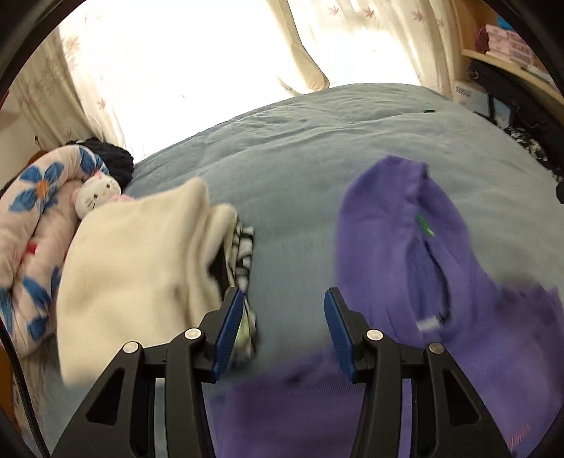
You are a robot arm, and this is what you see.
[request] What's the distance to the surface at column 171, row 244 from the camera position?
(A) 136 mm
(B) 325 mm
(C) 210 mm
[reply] (C)
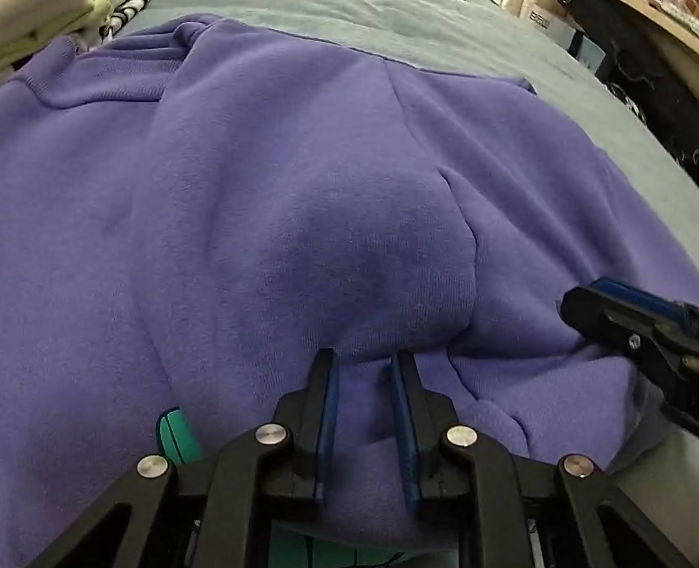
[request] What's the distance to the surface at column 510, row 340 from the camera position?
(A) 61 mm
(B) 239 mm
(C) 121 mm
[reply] (C)
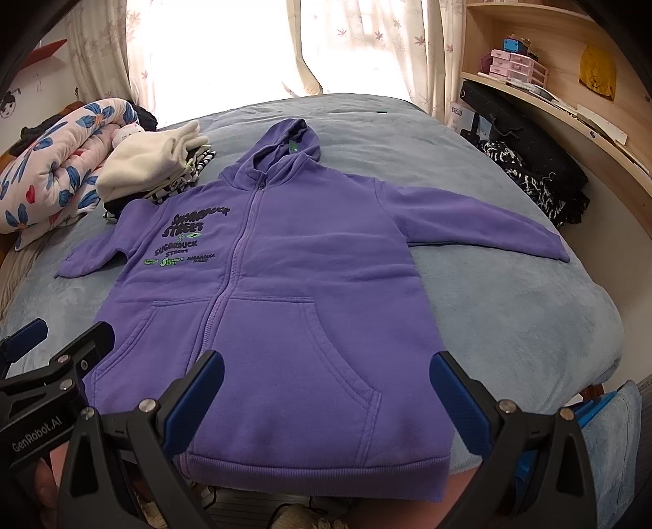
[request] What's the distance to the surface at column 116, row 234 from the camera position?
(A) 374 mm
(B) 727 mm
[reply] (A)
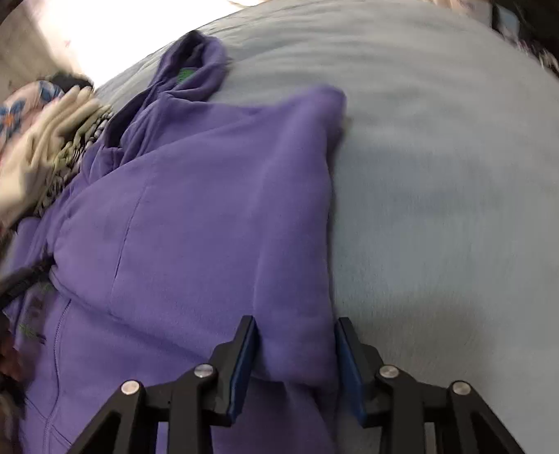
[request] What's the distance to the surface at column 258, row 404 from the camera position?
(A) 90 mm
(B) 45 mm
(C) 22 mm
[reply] (A)
